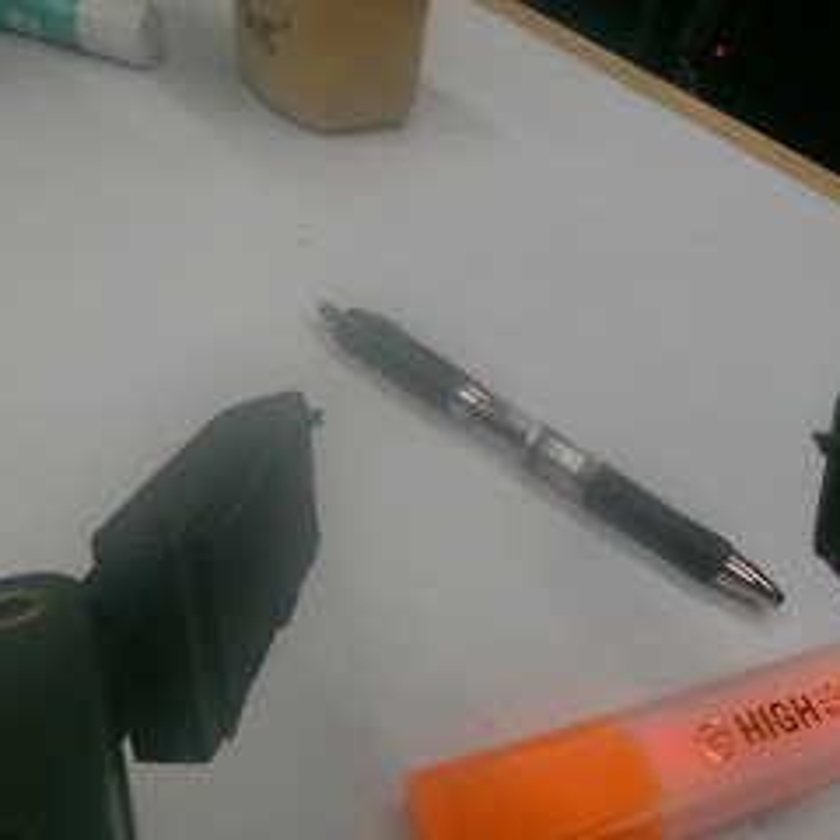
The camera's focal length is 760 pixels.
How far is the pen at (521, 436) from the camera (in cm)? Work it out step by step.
Physical size ≈ 15.0 cm
Endpoints: (322, 306), (779, 605)
Size in the image = √((779 − 322)² + (605 − 306)²) = 546 px
Distance from the camera = focal length × physical size ÷ size in the image = 760 × 15.0 ÷ 546 = 20.9 cm
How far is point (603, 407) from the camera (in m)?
0.23
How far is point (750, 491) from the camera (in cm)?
21.9
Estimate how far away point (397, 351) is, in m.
0.21
